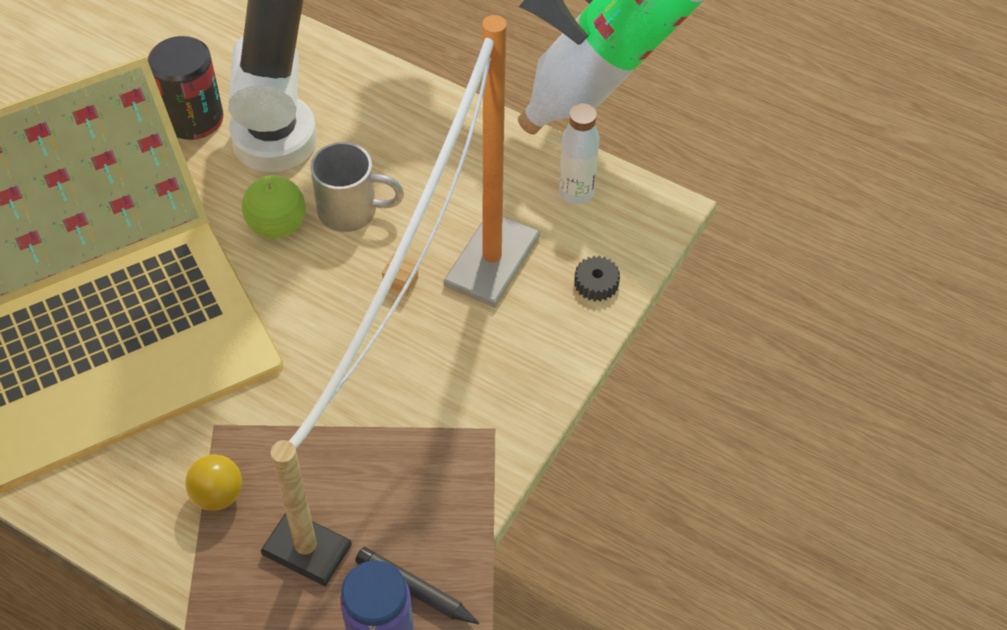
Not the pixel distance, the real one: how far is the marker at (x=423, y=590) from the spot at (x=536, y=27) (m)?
about 1.56m
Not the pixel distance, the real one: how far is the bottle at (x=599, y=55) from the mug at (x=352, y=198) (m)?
about 0.32m
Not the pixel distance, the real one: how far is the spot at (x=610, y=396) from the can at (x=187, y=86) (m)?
about 0.89m
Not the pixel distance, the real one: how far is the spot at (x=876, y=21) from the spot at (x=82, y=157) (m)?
about 1.71m
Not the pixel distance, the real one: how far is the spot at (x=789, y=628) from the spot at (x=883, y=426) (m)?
about 0.38m
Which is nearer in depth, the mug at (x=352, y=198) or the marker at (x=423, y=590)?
the marker
